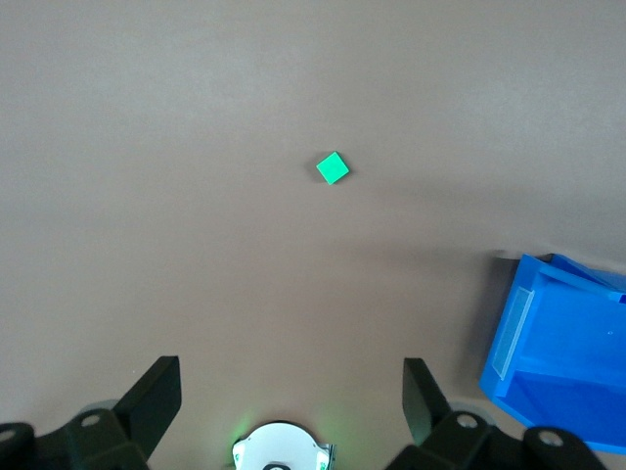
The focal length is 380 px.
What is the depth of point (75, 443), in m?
0.095
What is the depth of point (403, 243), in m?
0.616
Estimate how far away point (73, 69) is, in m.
0.567
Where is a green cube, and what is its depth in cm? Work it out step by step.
Position in the image: (334, 167)
Endpoints: (324, 156), (341, 179)
Apparent span = √((341 − 324)² + (179 − 156)²) = 29 px
Physical span ≈ 4.2 cm
Distance = focal length × physical span / apparent span = 380 × 4.2 / 29 = 55.0 cm
